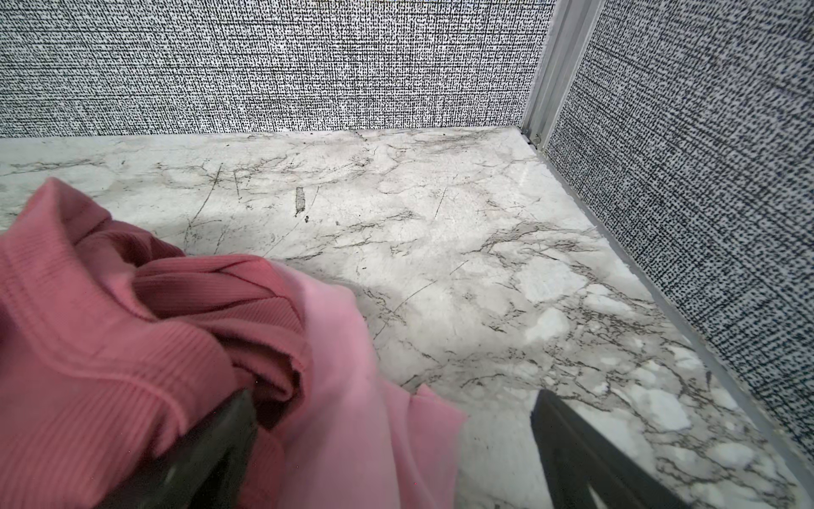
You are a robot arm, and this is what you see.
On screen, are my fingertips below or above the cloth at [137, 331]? below
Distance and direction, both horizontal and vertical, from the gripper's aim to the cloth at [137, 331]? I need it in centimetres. left: 7.3 centimetres, up: 3.0 centimetres
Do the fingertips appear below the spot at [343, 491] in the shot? no
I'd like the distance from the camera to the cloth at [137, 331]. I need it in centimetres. 8.1 centimetres
